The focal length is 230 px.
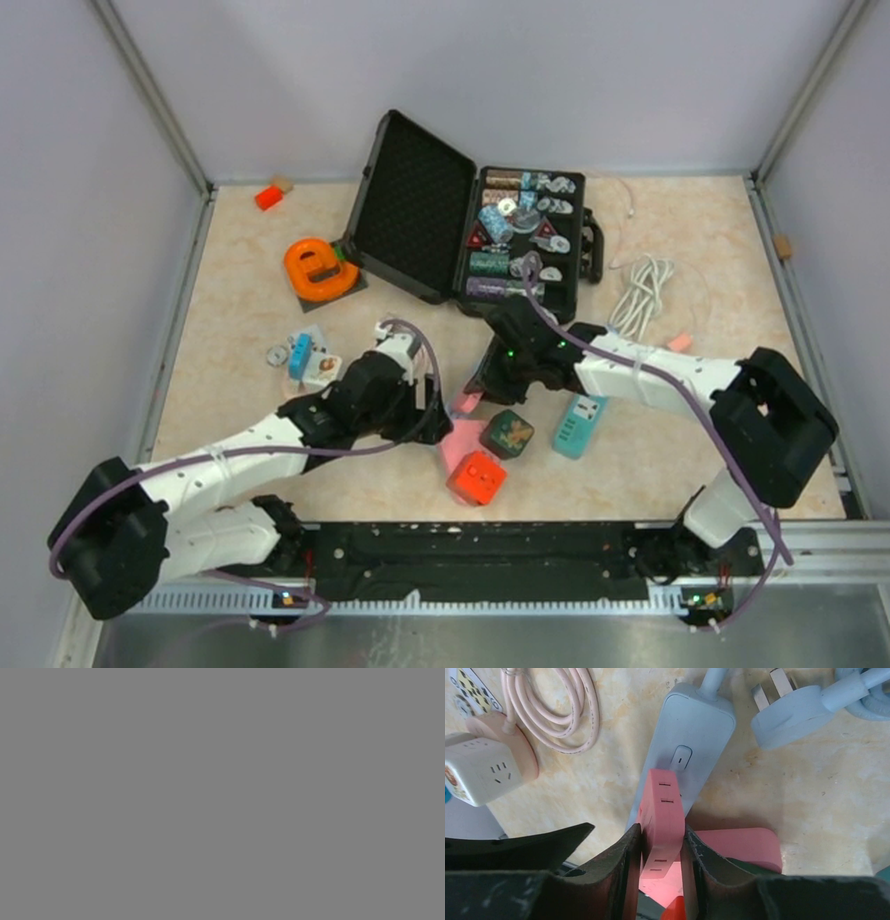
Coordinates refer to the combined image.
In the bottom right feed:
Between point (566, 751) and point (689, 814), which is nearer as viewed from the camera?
point (689, 814)

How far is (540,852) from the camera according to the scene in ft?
0.678

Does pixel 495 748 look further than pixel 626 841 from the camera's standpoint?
Yes

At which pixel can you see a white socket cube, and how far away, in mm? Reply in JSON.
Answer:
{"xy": [477, 775], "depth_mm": 235}

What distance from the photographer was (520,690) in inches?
8.66

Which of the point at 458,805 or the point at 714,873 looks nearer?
the point at 714,873

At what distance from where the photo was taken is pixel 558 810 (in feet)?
1.129

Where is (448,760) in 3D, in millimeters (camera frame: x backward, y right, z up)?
(-219, -215, 34)

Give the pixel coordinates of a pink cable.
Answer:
(558, 715)

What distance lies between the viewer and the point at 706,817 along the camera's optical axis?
20.4 cm

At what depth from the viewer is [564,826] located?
362mm

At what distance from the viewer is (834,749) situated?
5.10 inches

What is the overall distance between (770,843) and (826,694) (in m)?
0.102

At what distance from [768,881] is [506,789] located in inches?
12.25

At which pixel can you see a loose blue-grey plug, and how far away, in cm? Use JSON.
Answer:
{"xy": [791, 712], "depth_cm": 10.4}

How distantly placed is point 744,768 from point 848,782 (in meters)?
0.062

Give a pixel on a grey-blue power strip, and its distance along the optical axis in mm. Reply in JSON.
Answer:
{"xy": [697, 731], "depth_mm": 130}

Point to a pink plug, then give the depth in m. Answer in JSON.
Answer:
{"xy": [662, 810], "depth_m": 0.117}

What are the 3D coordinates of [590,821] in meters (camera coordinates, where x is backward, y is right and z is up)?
(-0.313, -0.106, -0.036)

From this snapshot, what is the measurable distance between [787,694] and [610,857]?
0.349 feet

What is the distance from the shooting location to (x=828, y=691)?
99 mm

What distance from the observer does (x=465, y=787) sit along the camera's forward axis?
23.0 centimetres
